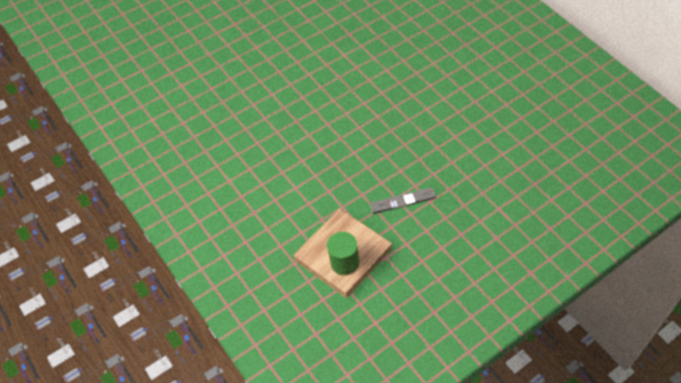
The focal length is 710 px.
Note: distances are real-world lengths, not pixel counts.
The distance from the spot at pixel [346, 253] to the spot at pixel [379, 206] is 11.5 cm.
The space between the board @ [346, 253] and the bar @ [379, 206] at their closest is 2.5 cm.
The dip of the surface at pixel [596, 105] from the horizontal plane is 0°.
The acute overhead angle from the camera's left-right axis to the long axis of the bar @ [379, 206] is 14°.
